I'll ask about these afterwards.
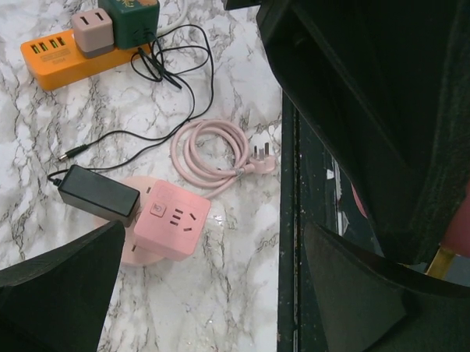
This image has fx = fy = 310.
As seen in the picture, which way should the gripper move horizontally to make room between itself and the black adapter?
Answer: Right
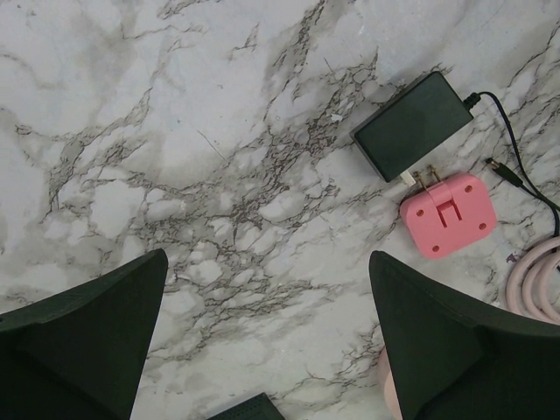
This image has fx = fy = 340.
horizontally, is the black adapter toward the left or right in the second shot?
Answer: Right
